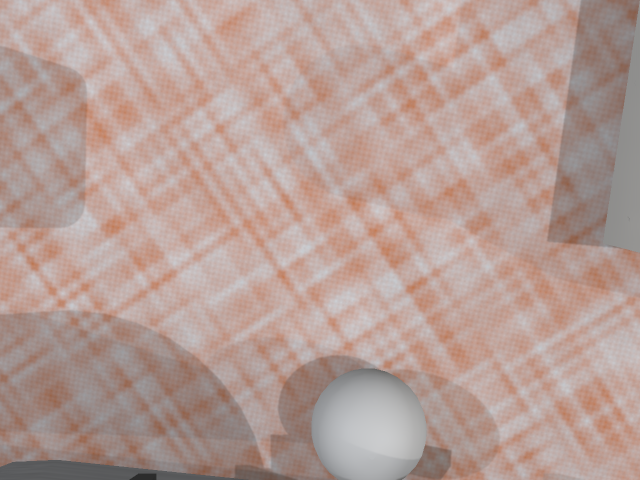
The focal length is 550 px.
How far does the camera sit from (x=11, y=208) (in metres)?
0.140

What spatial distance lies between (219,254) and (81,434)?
62 millimetres

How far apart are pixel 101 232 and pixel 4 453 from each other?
0.220ft

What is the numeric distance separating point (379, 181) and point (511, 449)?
78 millimetres

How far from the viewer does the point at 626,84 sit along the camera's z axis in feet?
0.433

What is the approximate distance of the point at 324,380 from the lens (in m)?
0.143

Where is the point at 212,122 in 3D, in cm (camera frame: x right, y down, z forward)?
(-2.7, -2.9, 13.6)

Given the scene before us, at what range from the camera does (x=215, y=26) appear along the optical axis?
0.438 ft

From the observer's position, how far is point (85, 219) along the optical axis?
0.140 m

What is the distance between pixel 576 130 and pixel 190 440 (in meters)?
0.127

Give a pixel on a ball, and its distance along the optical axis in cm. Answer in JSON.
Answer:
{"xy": [368, 427], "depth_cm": 11.7}

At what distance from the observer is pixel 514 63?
5.21 inches

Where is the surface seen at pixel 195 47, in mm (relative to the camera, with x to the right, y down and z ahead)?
(-31, -47, 134)

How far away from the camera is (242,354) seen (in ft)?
0.469

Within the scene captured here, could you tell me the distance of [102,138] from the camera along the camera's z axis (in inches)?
5.41
